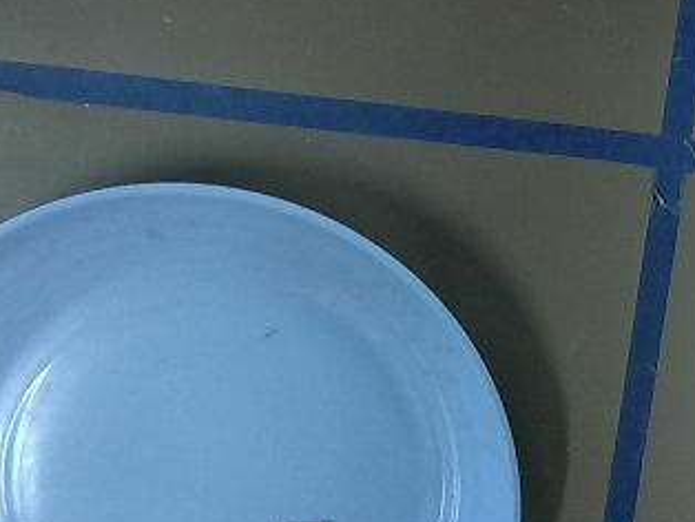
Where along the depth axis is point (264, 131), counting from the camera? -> ~0.310 metres
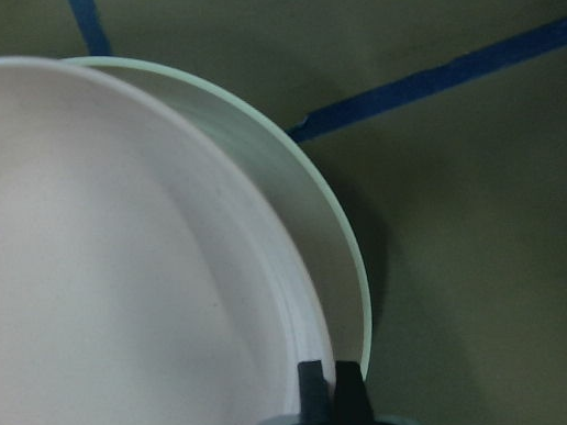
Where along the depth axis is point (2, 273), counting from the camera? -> ~0.198 metres
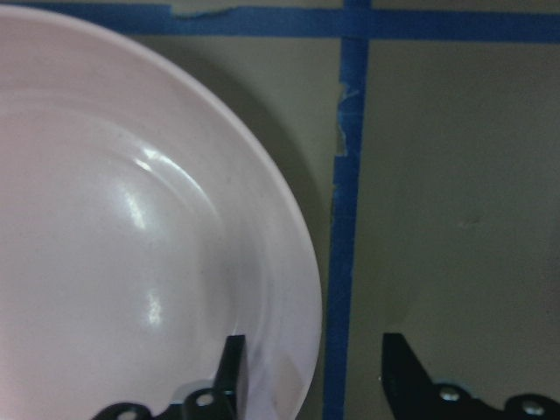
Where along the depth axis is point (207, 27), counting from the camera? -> ~0.141 metres
